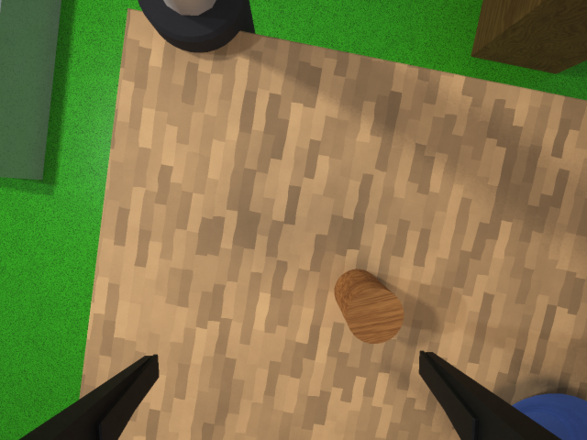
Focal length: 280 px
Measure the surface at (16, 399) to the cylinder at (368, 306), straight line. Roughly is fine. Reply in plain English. A straight line from the surface at (16, 399) to the cylinder at (368, 306) would be 1569 mm long.
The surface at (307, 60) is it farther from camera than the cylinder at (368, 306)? yep
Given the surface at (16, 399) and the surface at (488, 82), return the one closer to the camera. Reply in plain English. Out of the surface at (16, 399) and the surface at (488, 82), closest to the camera is the surface at (488, 82).
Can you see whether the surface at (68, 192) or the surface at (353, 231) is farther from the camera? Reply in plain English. Of the two, the surface at (68, 192) and the surface at (353, 231), the farther is the surface at (68, 192).
